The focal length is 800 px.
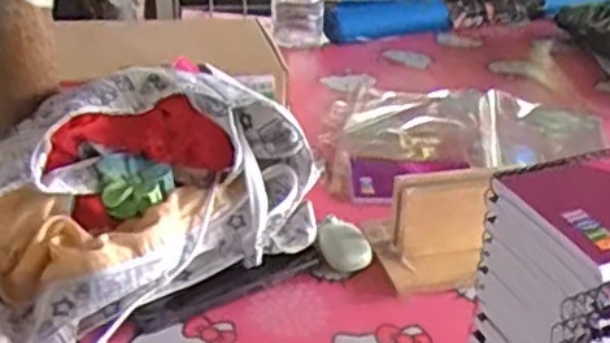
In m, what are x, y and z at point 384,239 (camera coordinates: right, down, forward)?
(0.072, 0.061, 0.710)

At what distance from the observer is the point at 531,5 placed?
1353mm

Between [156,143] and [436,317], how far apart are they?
281 millimetres

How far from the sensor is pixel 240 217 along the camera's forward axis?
68.2 centimetres

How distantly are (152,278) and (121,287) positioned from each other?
0.026 m

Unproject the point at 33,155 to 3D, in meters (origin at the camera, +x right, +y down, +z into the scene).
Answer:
(-0.203, -0.012, 0.614)

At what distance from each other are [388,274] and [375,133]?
0.306 m

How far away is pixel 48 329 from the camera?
1.924 ft

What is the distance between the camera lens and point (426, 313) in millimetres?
637

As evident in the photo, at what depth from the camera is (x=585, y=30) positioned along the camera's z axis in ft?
3.831

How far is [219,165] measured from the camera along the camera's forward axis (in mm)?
686

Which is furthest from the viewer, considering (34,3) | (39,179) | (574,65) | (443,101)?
(574,65)

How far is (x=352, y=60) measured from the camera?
116.1 cm

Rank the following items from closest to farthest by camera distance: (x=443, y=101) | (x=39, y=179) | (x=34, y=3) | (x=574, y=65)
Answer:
(x=39, y=179) → (x=34, y=3) → (x=443, y=101) → (x=574, y=65)

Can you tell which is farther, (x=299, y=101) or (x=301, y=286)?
(x=299, y=101)

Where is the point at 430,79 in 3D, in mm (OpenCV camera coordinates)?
(180, -131, 1130)

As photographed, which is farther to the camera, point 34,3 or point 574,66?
point 574,66

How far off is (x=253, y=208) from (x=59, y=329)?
18.1cm

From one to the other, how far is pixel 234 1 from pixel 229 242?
32.68 inches

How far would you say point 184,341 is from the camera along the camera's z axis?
0.610m

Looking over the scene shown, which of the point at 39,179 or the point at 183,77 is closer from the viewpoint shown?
the point at 39,179

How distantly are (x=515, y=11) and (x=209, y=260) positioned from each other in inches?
34.74

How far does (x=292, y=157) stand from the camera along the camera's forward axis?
70.7cm
